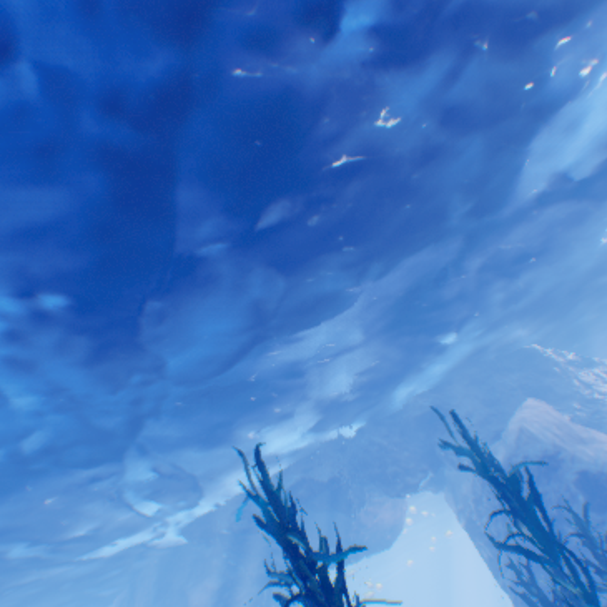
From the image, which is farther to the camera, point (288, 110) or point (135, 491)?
point (135, 491)

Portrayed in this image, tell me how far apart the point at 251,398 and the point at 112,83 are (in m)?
9.10

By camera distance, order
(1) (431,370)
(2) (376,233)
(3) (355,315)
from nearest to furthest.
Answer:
1. (2) (376,233)
2. (3) (355,315)
3. (1) (431,370)

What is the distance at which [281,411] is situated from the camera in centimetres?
1540

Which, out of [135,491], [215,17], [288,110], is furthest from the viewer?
[135,491]

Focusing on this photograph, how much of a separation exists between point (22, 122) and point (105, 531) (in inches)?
588

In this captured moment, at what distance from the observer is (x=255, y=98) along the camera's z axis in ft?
24.3

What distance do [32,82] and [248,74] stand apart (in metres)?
2.52

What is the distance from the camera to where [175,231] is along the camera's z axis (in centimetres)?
864

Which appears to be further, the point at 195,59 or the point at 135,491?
the point at 135,491

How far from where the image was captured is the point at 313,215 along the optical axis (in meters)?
9.56

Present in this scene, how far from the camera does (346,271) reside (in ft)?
36.9

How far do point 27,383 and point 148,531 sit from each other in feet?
36.8

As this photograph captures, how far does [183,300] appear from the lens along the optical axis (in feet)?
32.7

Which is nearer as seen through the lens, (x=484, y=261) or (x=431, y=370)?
(x=484, y=261)

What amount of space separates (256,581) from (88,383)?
13252 millimetres

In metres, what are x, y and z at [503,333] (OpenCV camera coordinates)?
(6.59, 1.03, 17.29)

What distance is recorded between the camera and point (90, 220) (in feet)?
25.8

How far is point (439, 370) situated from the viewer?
17661 mm

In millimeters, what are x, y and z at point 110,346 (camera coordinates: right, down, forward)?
(-3646, 857, 10184)

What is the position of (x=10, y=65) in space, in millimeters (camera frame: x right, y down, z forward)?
(-3113, -2508, 6002)

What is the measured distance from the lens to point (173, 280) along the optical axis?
9.46 metres

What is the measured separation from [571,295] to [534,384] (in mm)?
3377
